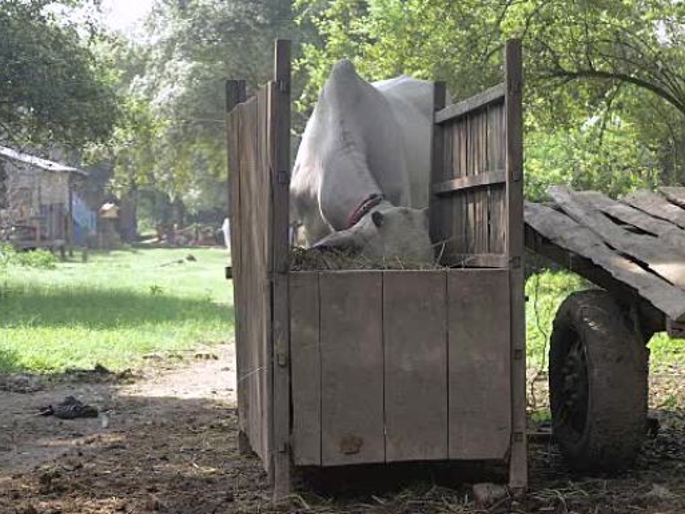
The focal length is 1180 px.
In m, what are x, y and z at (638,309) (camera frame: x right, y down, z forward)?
(1.40, 0.25, 5.54)

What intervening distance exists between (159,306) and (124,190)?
3016 cm

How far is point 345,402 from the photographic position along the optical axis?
507 centimetres

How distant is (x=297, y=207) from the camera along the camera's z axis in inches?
339

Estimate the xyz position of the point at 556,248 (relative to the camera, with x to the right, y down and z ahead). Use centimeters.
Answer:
(111, -4, 613)

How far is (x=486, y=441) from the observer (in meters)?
5.13

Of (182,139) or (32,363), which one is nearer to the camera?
(32,363)

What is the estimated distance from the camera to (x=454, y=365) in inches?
201

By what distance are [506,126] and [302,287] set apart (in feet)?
3.76

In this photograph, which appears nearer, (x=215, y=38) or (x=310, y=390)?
(x=310, y=390)

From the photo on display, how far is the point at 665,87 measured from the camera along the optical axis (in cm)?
1468

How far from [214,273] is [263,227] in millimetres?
22998

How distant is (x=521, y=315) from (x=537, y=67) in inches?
314

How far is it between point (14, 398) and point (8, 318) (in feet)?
17.4

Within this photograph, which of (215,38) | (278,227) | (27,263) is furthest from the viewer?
(215,38)

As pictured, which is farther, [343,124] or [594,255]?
[343,124]

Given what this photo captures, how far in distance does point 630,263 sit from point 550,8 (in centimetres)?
833

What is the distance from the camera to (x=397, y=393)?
16.7 feet

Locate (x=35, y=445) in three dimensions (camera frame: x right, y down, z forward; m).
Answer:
(-1.79, 1.10, 6.95)

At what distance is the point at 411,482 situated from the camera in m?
5.49

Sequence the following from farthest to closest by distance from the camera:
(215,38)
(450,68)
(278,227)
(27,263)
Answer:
(215,38) → (27,263) → (450,68) → (278,227)

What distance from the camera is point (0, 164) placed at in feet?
70.7

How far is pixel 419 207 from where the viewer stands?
842cm
